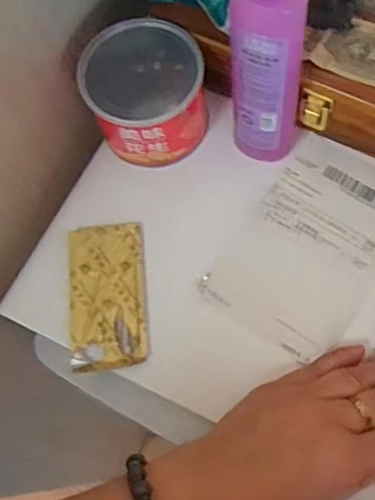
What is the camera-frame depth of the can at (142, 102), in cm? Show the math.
Edge pixels: (142, 18), (142, 166)
Real size across the view ~ 10.9 cm
Size in pixels = 166 - 18 = 148 px
Focal length ~ 590 px
Distance = focal length * real size / size in pixels = 590 * 10.9 / 148 = 43.5 cm
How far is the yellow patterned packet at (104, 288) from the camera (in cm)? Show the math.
Edge pixels: (103, 225), (110, 370)
Real size across the view ~ 10.1 cm
Size in pixels = sqrt((110 - 103)**2 + (370 - 225)**2) = 145 px
Distance = focal length * real size / size in pixels = 590 * 10.1 / 145 = 41.1 cm
